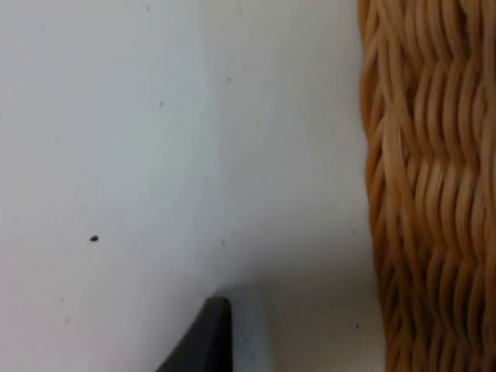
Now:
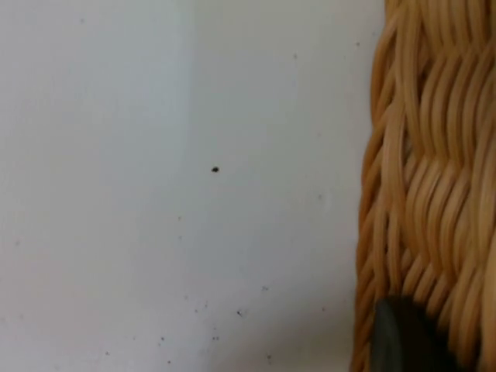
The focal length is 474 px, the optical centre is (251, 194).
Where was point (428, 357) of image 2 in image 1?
on the gripper
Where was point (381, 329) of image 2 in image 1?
on the gripper
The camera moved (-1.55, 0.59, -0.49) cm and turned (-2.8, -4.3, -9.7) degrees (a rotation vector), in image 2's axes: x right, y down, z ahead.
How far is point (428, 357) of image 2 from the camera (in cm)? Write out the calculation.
In image 1: it moves with the camera, so can't triangulate
Estimated depth: about 8.3 cm
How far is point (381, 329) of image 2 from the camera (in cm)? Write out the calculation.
In image 1: it moves with the camera, so can't triangulate
Estimated depth: about 10.7 cm
